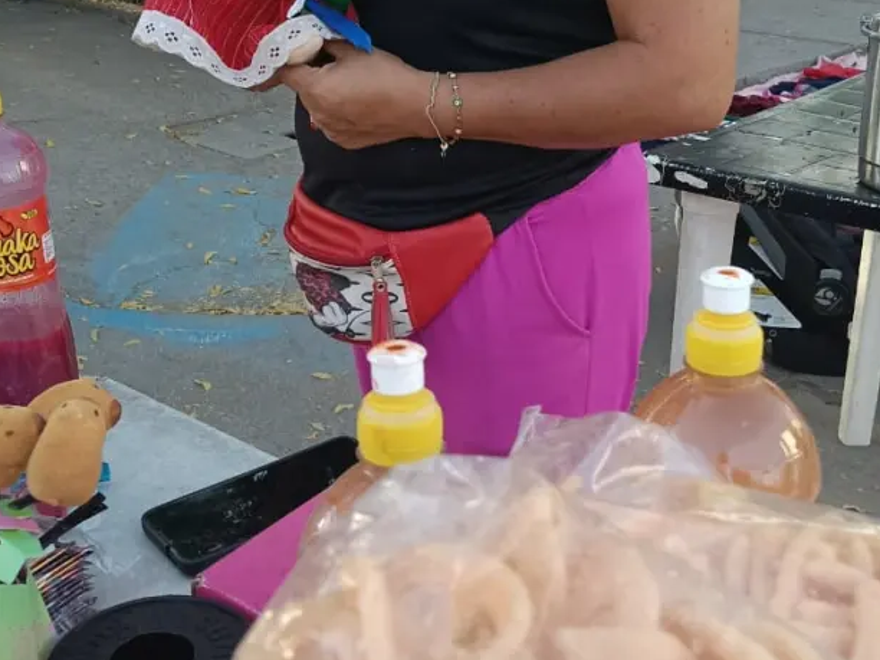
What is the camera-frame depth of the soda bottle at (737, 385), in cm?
107.4
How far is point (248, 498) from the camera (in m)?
1.479
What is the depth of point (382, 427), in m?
0.899
